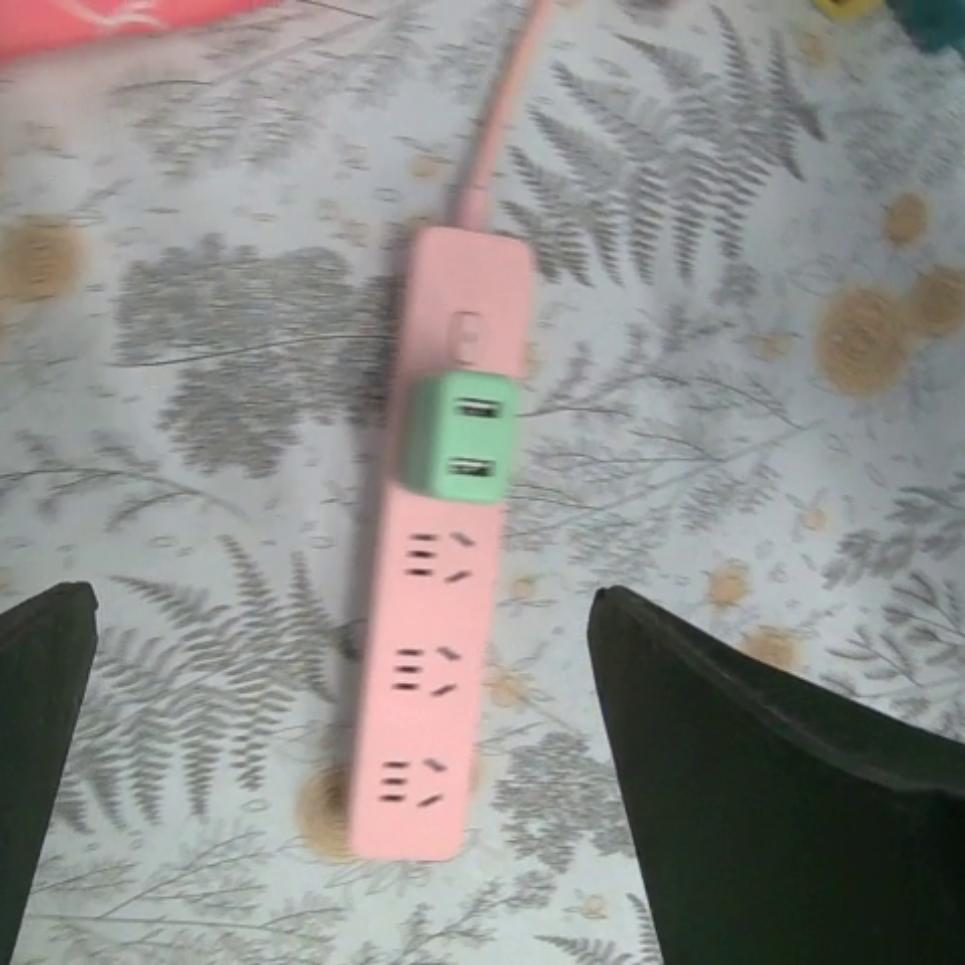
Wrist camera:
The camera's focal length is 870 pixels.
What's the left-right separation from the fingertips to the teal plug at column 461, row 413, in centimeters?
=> right by 3.4 centimeters
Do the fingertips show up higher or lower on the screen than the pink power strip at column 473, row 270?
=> lower
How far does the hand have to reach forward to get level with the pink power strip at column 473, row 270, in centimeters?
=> 17.5 centimeters
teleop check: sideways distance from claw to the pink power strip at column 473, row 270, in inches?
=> right by 1.7 inches
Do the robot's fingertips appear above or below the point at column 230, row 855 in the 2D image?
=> above
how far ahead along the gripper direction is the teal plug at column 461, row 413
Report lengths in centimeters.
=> 10.5 centimeters
